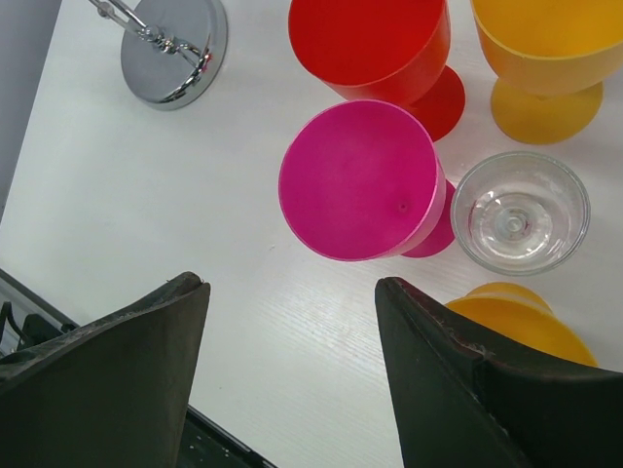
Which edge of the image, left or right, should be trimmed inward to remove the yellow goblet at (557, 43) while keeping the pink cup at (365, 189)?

Right

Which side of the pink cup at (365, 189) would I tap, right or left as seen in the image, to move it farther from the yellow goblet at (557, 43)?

Right

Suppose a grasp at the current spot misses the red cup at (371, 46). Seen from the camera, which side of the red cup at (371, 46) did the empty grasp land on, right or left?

Left

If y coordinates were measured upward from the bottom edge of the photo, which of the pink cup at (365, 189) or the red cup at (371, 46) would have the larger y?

The red cup

